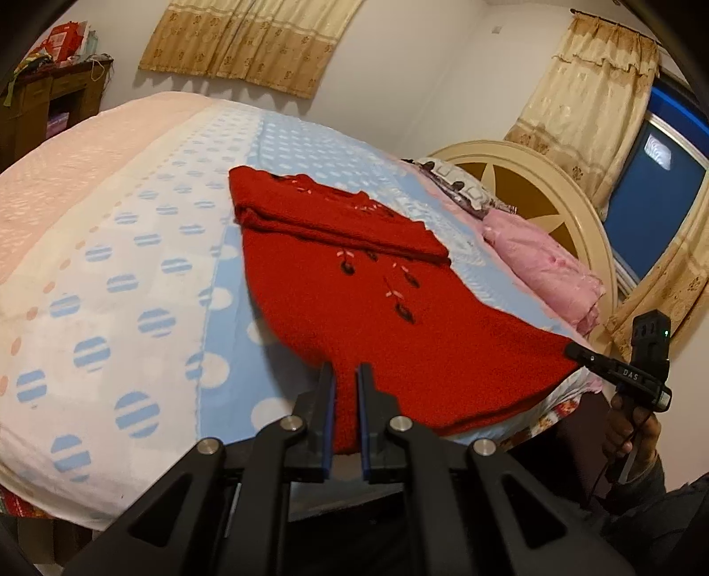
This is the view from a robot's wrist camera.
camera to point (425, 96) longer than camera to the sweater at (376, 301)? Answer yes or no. Yes
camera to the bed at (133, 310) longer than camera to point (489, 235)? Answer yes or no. No
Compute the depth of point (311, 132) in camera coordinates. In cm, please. Approximately 99.8 cm
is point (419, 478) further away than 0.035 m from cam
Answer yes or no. Yes
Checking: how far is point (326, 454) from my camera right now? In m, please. Approximately 0.070 m
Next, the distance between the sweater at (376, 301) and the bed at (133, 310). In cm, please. Approximately 23.5 cm
